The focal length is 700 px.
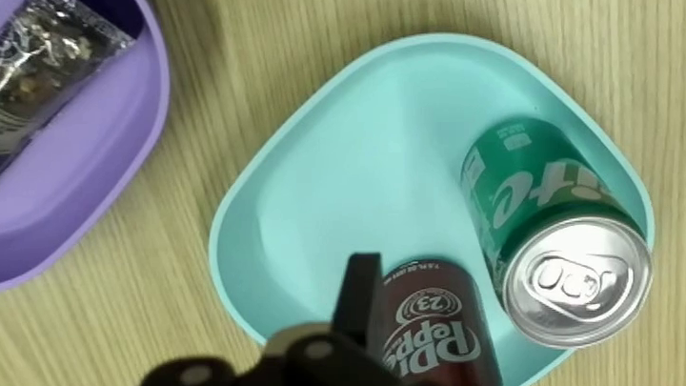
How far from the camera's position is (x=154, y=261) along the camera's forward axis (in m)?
0.361

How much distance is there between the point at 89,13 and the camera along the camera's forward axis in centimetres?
28.9

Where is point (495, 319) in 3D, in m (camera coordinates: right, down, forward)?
(0.084, 0.069, 0.373)

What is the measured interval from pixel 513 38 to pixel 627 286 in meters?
0.127

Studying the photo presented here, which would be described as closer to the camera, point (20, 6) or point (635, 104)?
point (20, 6)

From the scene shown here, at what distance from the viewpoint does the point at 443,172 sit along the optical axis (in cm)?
33.4

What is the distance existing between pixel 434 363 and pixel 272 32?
0.156m

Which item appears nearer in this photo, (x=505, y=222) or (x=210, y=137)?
(x=505, y=222)

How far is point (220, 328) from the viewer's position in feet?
1.241

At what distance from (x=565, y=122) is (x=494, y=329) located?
0.424 ft

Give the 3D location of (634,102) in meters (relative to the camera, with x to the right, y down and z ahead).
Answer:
(0.139, -0.043, 0.317)

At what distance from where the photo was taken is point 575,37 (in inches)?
12.01

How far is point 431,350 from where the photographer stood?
0.285 metres

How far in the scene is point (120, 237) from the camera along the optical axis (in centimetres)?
35.5

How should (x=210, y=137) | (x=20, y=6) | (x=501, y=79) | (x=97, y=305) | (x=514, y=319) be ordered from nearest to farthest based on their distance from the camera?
1. (x=514, y=319)
2. (x=20, y=6)
3. (x=501, y=79)
4. (x=210, y=137)
5. (x=97, y=305)

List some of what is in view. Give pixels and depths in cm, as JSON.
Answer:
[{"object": "dark red Dr Pepper can", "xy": [433, 329], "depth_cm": 29.7}, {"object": "teal tray", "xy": [347, 159], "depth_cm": 33.1}, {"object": "green Sprite can", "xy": [537, 186], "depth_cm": 24.8}]

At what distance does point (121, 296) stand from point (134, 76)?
118 millimetres

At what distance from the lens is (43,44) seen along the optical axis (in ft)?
0.944
